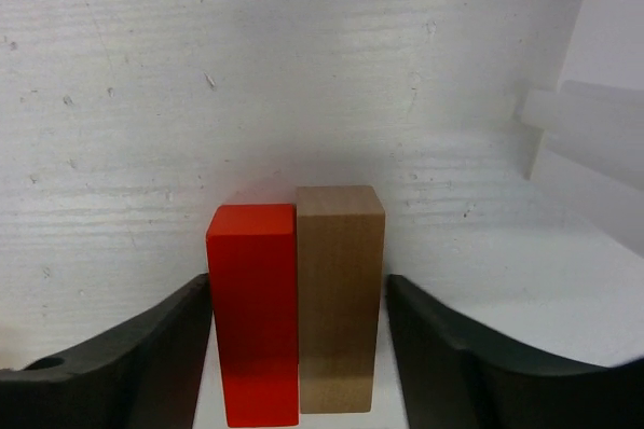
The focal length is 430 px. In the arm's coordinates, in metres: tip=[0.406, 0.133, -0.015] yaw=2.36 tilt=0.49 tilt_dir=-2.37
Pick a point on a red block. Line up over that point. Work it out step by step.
Red block: at (251, 244)
Where the gripper would land: (303, 275)
Gap right in the picture ≈ -0.015 m
Gap up in the picture ≈ 0.023 m
Picture right, in the arm's axes = (cos(yaw), sin(yaw)) = (cos(2.36), sin(2.36)) = (-0.710, 0.704)
Picture up, in the arm's axes = (-sin(yaw), cos(yaw)) = (-0.704, -0.710)
Move = gap right · picture right + gap up · picture up = -0.015 · (-0.710, 0.704) + 0.023 · (-0.704, -0.710) = (-0.006, -0.027) m
Target = tip + move = (0.406, 0.133) + (-0.006, -0.027) = (0.400, 0.106) m
Length of the move = √((-0.006)² + (-0.027)²) = 0.028 m
Lined up before moving (within 0.02 m)? 0.028 ≥ 0.02, so no
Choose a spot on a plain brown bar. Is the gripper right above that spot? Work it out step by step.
Plain brown bar: at (340, 220)
Where the gripper would land: (303, 275)
Gap right in the picture ≈ 0.011 m
Gap up in the picture ≈ 0.030 m
Picture right, in the arm's axes = (cos(yaw), sin(yaw)) = (cos(2.36), sin(2.36)) = (-0.710, 0.704)
Picture up, in the arm's axes = (-sin(yaw), cos(yaw)) = (-0.704, -0.710)
Move = gap right · picture right + gap up · picture up = 0.011 · (-0.710, 0.704) + 0.030 · (-0.704, -0.710) = (-0.029, -0.014) m
Target = tip + move = (0.406, 0.133) + (-0.029, -0.014) = (0.377, 0.119) m
Length of the move = √((-0.029)² + (-0.014)²) = 0.032 m
Lined up (within 0.02 m)? 0.032 ≥ 0.02, so no
